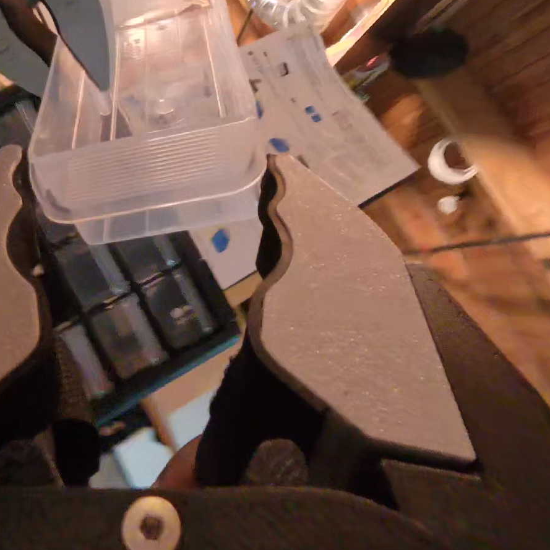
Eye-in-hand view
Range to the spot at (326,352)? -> The camera is 80 mm from the spot at (326,352).
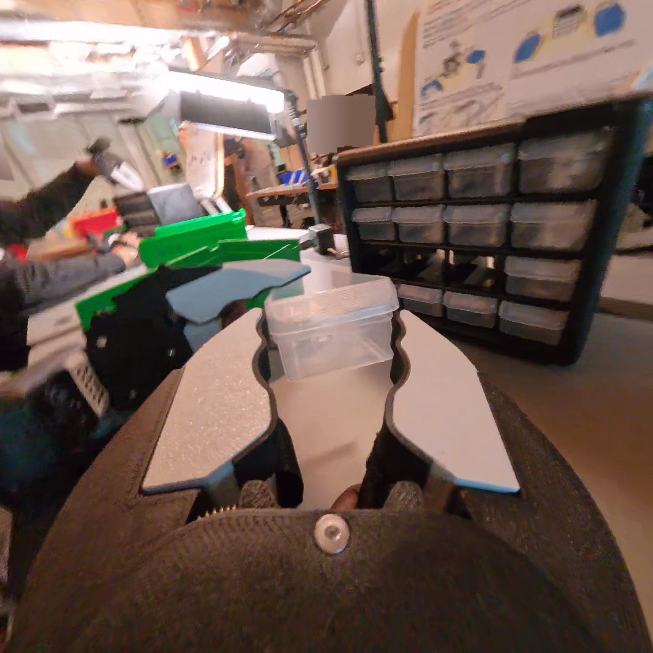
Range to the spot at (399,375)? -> The camera is 97 mm from the spot at (399,375).
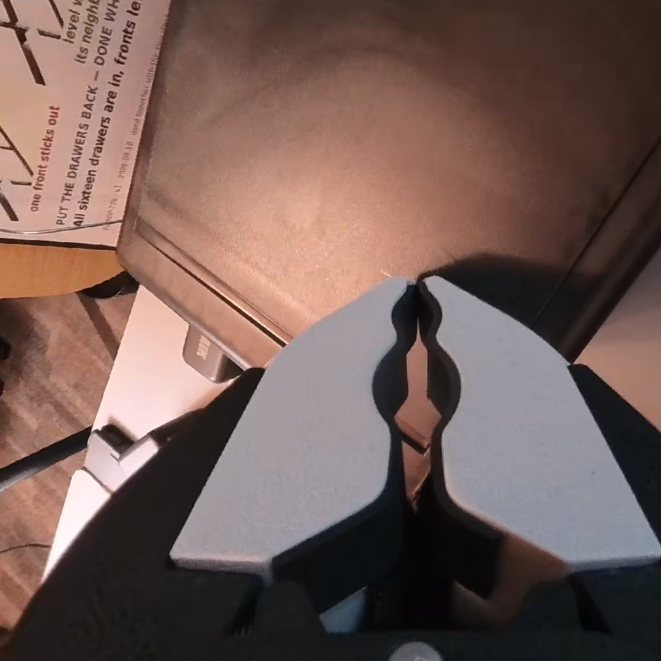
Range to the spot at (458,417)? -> The camera is 82 mm from the spot at (458,417).
